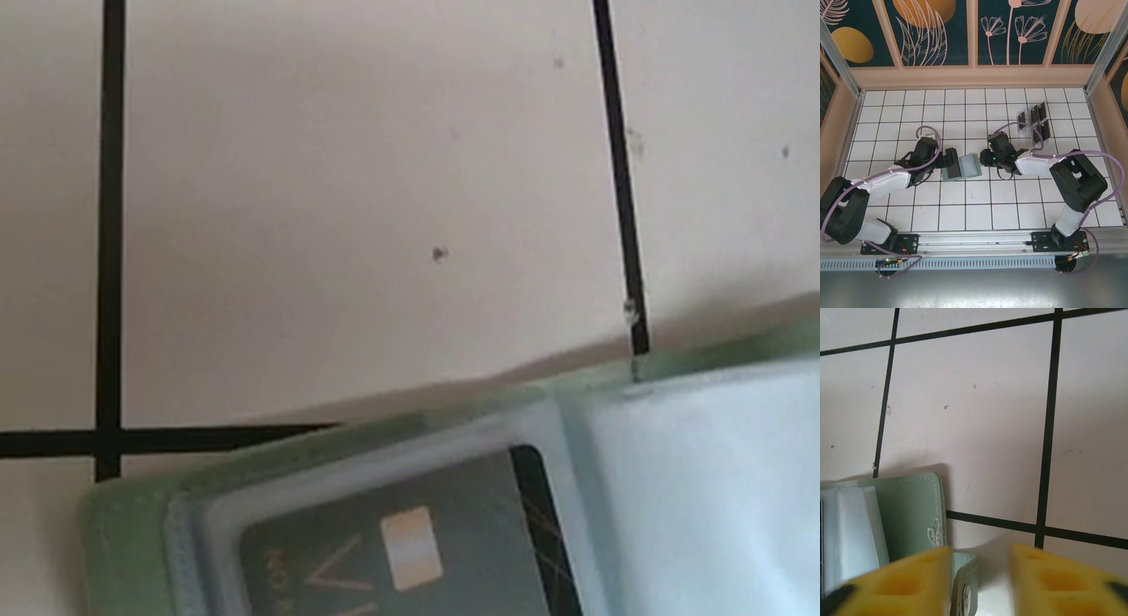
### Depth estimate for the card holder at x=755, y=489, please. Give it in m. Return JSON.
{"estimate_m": 0.183}

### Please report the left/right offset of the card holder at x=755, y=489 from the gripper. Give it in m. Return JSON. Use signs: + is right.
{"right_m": 0.073}

